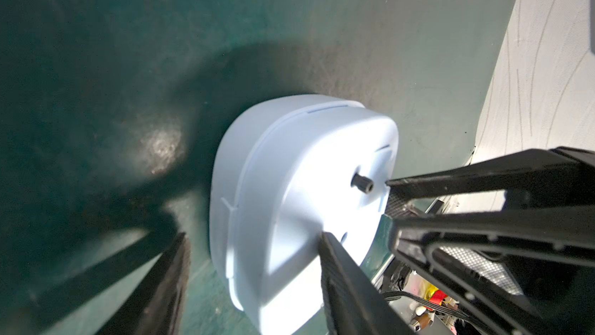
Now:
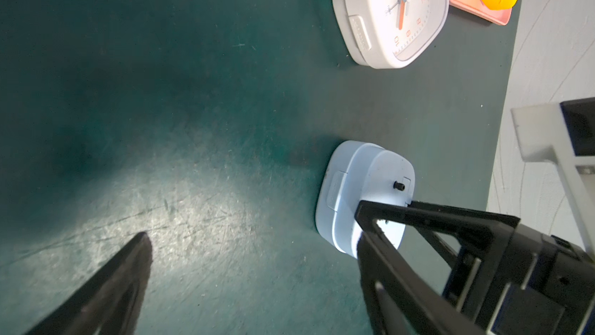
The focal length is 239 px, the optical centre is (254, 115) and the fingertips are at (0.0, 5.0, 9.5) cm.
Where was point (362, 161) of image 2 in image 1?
[267, 175]
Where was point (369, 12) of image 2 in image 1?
out of view
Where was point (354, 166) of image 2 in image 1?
[247, 190]
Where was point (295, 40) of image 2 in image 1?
out of view
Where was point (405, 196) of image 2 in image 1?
[379, 193]
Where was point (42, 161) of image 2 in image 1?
out of view
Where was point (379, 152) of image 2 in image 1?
[316, 138]
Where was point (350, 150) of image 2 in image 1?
[246, 142]
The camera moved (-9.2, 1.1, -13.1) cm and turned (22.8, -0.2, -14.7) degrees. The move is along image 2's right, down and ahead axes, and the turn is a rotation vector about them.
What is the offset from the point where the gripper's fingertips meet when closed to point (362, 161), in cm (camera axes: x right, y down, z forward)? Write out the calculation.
Match in image 1: (267, 175)
Lens distortion: small
With the camera's turn undone = (267, 175) rotated by (-22.8, 0.2, 14.7) degrees = (238, 295)
Shift in y = 295 − 161 = 134 px
Pixels from centre = 295 − 115 = 180 px
Depth = (focal length × move down − pixels from centre × move ahead) / shift = (239 × 1.1 − 180 × (-13.1)) / 134 = (262.9 − (-2358)) / 134 = 2620.9 / 134 = 19.6 cm
Right of the camera ≈ 8.9 cm
Down from the camera ≈ 3.5 cm
Offset = (right, down, depth) − fingertips = (8.9, 3.5, 19.6) − (0.0, 5.0, 9.5) = (8.9, -1.5, 10.1) cm
Between the fingers? no
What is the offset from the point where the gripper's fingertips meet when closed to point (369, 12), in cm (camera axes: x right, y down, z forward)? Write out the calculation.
Match in image 1: out of view, so can't triangulate
Estimated depth ≈ 16.8 cm
Right of the camera ≈ 8.1 cm
Down from the camera ≈ -6.8 cm
Offset = (right, down, depth) − fingertips = (8.1, -6.8, 16.8) − (0.0, 5.0, 9.5) = (8.1, -11.8, 7.3) cm
Between the fingers? no
